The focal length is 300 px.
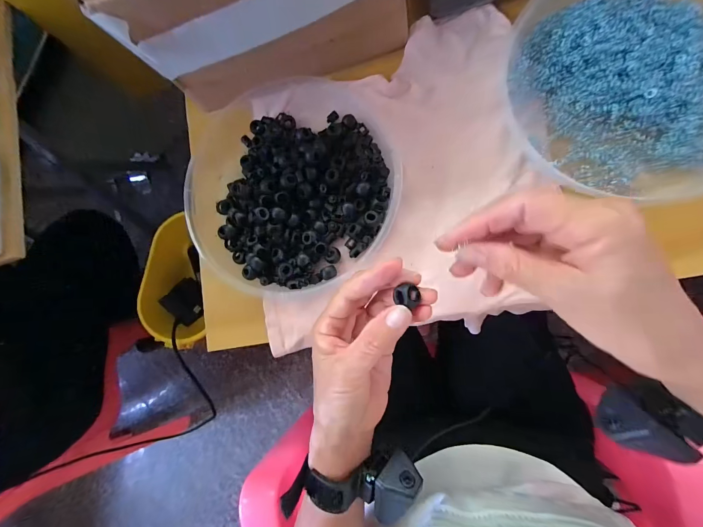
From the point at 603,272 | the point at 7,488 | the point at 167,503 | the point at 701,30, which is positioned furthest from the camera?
the point at 167,503

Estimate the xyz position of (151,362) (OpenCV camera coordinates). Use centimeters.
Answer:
(-63.8, 31.4, 94.3)

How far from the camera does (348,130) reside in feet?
1.078

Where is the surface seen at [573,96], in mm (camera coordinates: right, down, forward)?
(214, -161, 287)

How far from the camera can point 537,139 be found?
0.293m

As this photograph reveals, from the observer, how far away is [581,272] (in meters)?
0.153

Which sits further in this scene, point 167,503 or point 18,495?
point 167,503

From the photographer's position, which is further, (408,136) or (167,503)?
(167,503)

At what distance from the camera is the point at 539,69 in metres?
0.295

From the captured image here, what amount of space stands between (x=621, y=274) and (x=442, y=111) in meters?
0.252

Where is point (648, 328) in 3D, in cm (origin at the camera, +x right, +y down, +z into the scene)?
(14.6, 3.2, 14.7)

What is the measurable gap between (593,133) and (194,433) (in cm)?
110.0

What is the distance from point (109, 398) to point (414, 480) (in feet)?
2.375

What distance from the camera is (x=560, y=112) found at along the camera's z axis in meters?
0.292

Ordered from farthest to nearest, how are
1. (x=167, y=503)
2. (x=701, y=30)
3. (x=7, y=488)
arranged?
1. (x=167, y=503)
2. (x=7, y=488)
3. (x=701, y=30)

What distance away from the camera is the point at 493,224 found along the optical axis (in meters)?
0.169

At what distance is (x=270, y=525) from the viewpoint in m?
0.341

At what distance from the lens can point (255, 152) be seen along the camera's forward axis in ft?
1.147

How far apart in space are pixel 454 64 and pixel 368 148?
13.1 cm

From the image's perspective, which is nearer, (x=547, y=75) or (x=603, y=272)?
(x=603, y=272)

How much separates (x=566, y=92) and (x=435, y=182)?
14.8 cm

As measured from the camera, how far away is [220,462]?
847mm

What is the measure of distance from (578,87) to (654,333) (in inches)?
10.03
